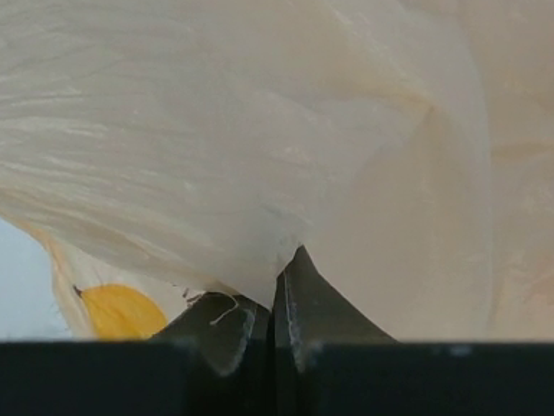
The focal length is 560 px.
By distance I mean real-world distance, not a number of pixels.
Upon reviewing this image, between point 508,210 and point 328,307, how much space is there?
216 mm

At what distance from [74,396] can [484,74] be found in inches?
11.00

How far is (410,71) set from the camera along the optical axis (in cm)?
25.0

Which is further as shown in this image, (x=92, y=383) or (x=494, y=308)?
(x=494, y=308)

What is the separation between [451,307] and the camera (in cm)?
26.9

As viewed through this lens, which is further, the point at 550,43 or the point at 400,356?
the point at 550,43

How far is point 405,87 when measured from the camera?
25.0 centimetres

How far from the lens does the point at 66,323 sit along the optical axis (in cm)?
32.1

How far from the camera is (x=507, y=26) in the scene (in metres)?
0.273

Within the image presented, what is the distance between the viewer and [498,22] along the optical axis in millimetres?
273

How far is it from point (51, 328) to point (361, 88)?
220 mm

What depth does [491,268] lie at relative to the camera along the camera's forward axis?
0.275 metres

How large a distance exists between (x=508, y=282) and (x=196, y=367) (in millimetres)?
269

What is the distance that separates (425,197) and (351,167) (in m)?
0.043

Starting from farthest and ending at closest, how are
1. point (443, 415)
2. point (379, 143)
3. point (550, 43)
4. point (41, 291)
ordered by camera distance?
point (41, 291)
point (550, 43)
point (379, 143)
point (443, 415)

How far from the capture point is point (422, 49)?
25.5cm

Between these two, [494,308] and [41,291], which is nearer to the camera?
[494,308]

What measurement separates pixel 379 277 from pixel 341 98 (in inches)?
3.16

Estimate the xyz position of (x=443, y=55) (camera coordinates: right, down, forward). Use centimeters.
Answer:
(7.9, -7.2, 25.9)

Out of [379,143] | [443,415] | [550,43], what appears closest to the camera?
[443,415]

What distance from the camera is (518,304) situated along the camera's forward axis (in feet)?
0.923

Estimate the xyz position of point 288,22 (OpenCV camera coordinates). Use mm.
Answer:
(5, -81, 241)

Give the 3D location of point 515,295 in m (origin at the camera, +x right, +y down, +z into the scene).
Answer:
(0.118, 0.043, 0.281)
